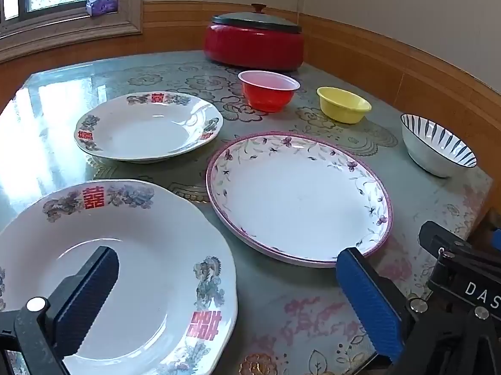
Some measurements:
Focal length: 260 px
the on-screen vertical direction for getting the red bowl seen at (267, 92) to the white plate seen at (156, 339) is down
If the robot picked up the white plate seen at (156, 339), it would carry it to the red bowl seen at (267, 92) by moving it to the right in the frame.
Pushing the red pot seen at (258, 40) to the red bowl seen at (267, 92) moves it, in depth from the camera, closer
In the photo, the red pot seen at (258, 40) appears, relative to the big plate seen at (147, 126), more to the right.
